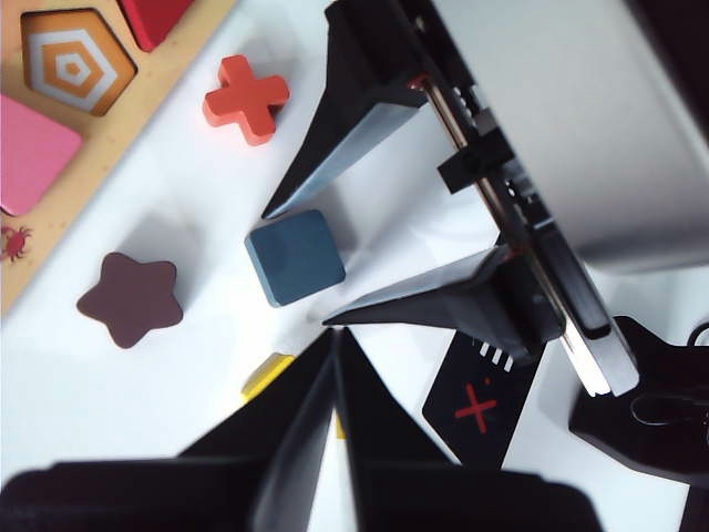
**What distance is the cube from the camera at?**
22.1cm

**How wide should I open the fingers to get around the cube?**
3.8cm

